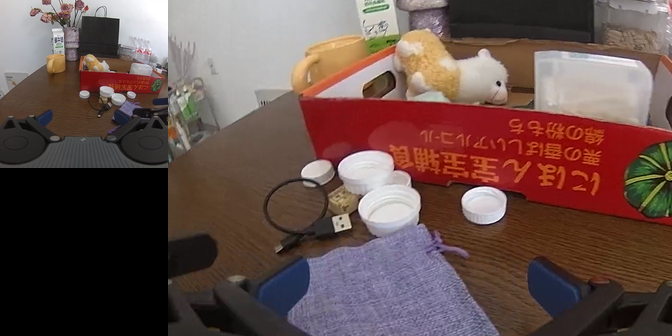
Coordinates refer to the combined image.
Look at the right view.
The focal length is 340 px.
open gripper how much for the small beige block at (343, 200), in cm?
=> About 2.3 centimetres.
